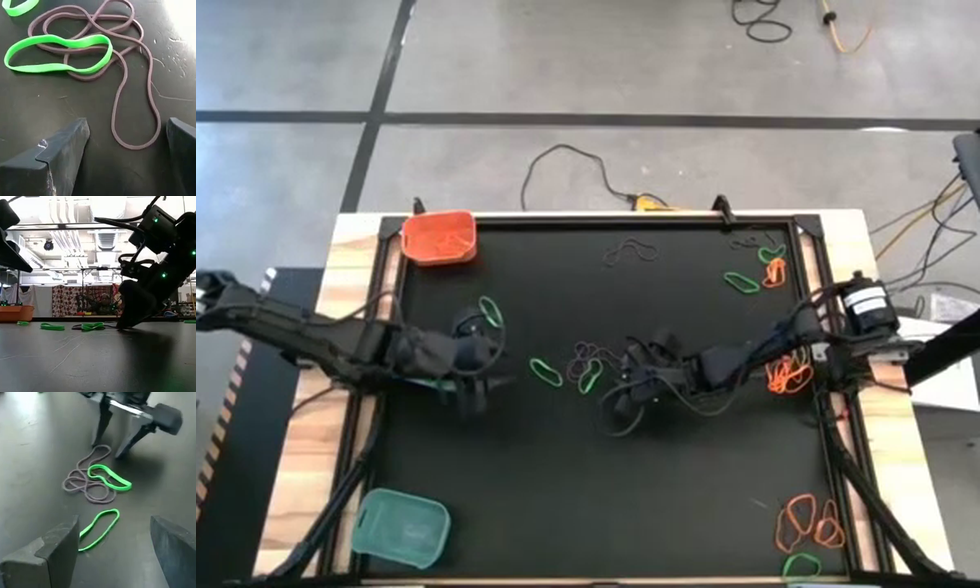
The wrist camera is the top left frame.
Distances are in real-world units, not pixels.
What distance is there between point x=55, y=145 and point x=13, y=58?
roughly 8.3 cm
Tell me the distance between the camera and point x=101, y=66.
roughly 11.9 cm
Is point x=55, y=145 at a shallower depth than point x=13, y=58? True or false?
true
Point x=84, y=174 vs point x=59, y=28: is the first one farther from the camera? True or false?
false
Which is nearer in depth, point x=146, y=129 or point x=121, y=29?
point x=146, y=129
Report the point-to-point distance between point x=84, y=174 and point x=59, y=28.
roughly 10.5 cm
